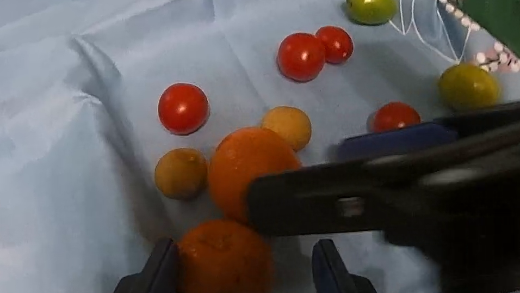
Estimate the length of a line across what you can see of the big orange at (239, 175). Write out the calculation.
True size ≈ 4.1 cm
Edges: (214, 202), (279, 133)
Size in pixels = √((279 − 214)² + (202 − 133)²) = 95 px
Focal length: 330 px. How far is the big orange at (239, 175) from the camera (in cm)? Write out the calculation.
Distance = focal length × true size / size in pixels = 330 × 4.1 / 95 = 14.2 cm
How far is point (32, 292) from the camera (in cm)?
13.6
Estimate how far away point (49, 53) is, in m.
0.188
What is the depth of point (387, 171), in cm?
7.1
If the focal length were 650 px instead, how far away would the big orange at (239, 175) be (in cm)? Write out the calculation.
Distance = focal length × true size / size in pixels = 650 × 4.1 / 95 = 28.1 cm
